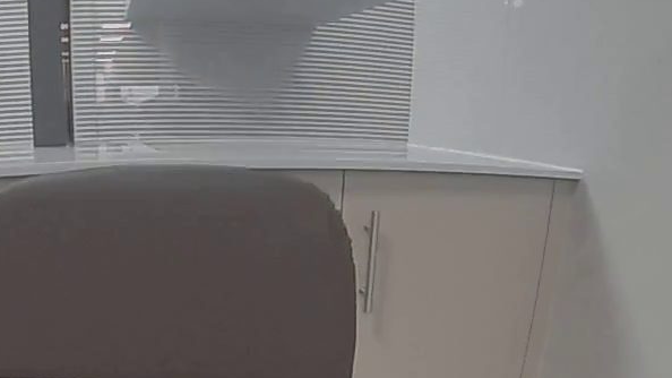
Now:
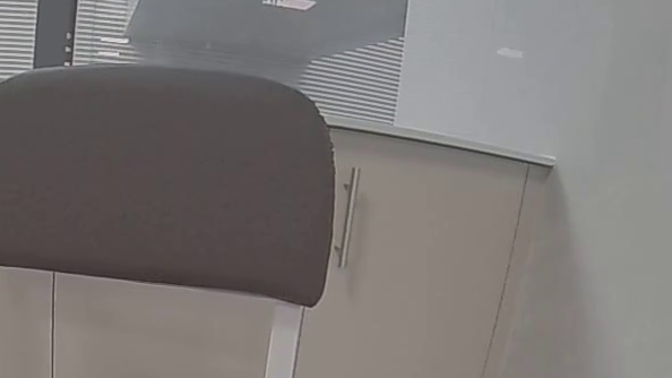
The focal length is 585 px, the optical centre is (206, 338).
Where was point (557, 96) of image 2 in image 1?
[579, 105]
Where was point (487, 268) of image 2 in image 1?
[515, 291]
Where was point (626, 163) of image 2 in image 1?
[656, 182]
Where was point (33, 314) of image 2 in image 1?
out of view
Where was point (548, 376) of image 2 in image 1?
out of view
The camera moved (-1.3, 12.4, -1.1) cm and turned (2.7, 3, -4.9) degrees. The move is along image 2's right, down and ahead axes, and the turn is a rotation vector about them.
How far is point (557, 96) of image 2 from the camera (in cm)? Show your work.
Match in image 1: (579, 105)
Lens distortion: too large to triangulate
Depth ~ 85.4 cm
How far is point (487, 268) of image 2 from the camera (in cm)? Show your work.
Match in image 1: (515, 291)
Lens distortion: too large to triangulate
Depth ~ 92.7 cm
